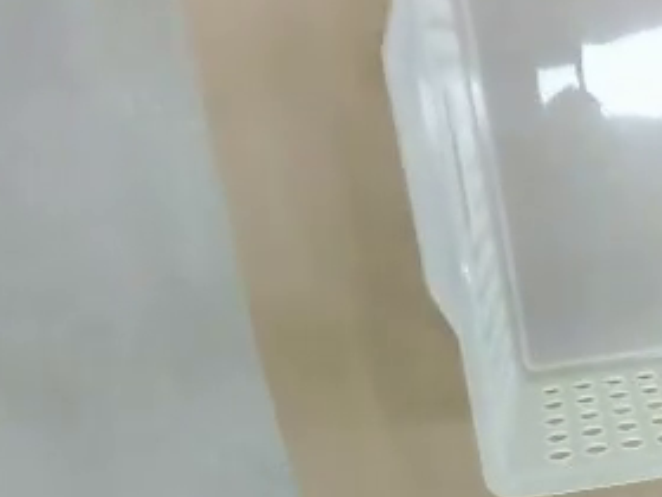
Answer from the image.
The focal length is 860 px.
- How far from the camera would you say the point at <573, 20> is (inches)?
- About 11.5 inches from the camera.
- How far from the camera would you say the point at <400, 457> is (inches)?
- About 13.5 inches from the camera.
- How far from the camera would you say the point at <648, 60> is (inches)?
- About 11.4 inches from the camera.
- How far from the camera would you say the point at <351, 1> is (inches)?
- About 12.1 inches from the camera.
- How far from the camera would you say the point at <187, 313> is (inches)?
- About 50.5 inches from the camera.
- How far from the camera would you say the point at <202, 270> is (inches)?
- About 49.7 inches from the camera.
